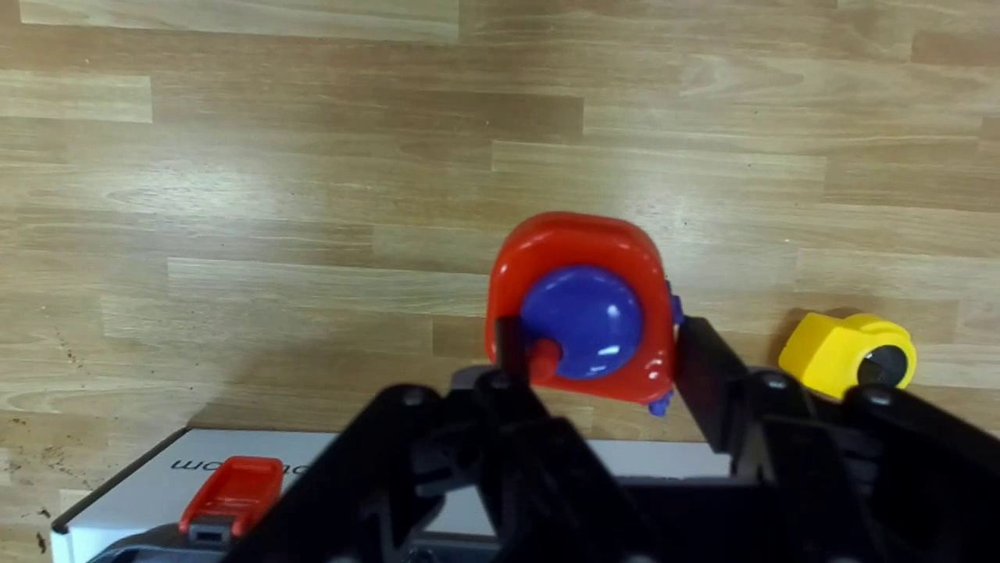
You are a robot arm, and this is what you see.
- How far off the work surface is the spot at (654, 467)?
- 33 millimetres.
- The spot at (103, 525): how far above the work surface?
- 116 millimetres.
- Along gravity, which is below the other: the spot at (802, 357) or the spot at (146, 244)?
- The spot at (146, 244).
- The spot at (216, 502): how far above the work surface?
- 133 millimetres.
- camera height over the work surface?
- 350 millimetres.
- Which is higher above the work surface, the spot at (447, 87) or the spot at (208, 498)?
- The spot at (208, 498).
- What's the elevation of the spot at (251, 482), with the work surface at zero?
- 118 millimetres.
